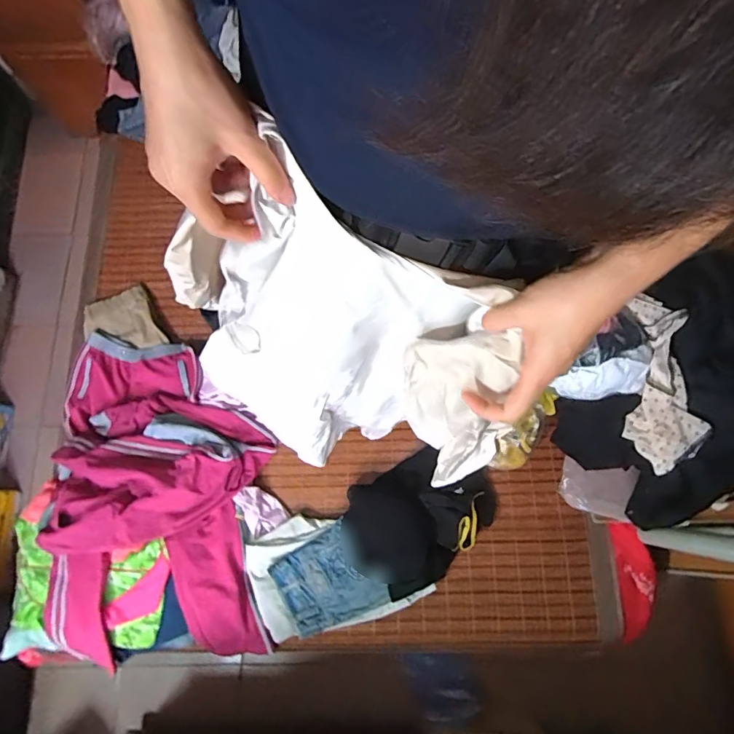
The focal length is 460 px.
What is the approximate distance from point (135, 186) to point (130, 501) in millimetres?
972

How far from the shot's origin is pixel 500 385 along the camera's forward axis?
399mm

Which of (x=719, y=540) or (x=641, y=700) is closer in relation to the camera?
(x=719, y=540)

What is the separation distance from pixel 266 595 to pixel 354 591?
8.33 inches

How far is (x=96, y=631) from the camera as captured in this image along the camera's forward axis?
1.04m

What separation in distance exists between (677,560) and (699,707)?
0.59 metres

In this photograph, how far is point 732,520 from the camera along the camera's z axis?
1136 mm

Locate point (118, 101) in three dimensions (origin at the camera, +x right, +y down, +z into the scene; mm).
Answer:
(-783, -836, 1461)

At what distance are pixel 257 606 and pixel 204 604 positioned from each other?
123 millimetres

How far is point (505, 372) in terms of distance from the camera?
39.5 centimetres

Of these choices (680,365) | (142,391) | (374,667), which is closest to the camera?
(680,365)

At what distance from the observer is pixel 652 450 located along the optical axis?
104.9 cm

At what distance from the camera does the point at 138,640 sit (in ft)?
3.41

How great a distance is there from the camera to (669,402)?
3.469 ft

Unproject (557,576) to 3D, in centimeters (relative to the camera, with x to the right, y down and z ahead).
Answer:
(46.5, 51.2, 113.5)

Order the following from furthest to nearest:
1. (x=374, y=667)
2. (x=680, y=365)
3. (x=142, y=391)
(x=374, y=667) → (x=142, y=391) → (x=680, y=365)

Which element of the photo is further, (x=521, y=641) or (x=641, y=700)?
(x=641, y=700)

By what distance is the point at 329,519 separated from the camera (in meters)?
1.18

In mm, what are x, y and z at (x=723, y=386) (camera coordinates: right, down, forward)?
(801, 43, 1043)

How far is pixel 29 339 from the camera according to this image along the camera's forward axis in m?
1.74

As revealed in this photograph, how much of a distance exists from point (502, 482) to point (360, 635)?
1.670 ft

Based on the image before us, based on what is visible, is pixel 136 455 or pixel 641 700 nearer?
pixel 136 455

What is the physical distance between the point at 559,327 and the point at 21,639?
1.42m
